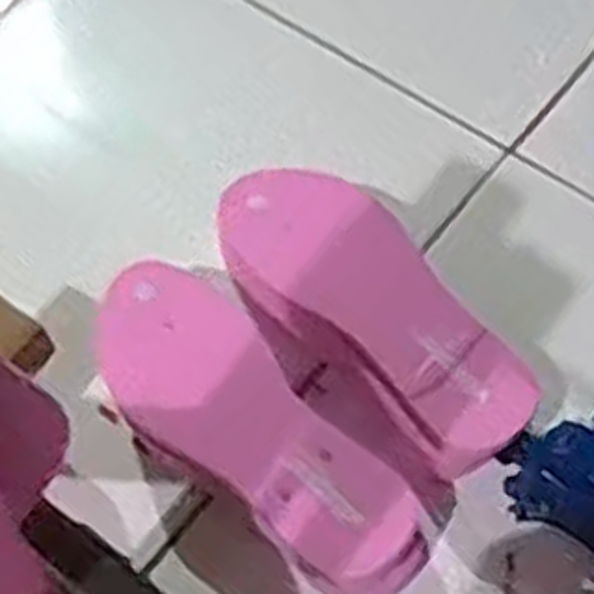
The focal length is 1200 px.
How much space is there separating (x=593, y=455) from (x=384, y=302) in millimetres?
155

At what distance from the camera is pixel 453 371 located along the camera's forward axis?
2.316ft

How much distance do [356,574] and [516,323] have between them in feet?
0.722

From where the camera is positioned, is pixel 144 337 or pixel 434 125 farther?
pixel 434 125

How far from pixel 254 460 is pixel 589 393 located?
22.9 cm

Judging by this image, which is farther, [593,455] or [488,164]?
[488,164]

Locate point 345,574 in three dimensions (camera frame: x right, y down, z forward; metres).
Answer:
(0.027, 0.154, 0.667)

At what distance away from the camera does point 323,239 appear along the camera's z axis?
0.739 metres

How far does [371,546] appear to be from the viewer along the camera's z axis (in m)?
0.676

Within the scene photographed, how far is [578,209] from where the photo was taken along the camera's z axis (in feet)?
2.728

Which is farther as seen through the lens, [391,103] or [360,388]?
[391,103]

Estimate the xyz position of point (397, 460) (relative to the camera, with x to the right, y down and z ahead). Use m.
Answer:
(0.059, 0.096, 0.700)

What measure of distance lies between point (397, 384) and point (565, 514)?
127 millimetres

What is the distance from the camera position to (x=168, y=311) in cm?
73.7

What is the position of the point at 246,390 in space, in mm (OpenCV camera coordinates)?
(-29, 54, 704)

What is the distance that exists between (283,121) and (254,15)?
8.6 cm

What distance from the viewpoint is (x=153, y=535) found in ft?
2.426

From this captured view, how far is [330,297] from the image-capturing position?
73.0 cm

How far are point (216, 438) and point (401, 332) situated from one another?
0.126 metres

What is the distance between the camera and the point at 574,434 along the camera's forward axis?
28.10 inches

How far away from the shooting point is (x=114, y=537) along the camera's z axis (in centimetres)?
73.6
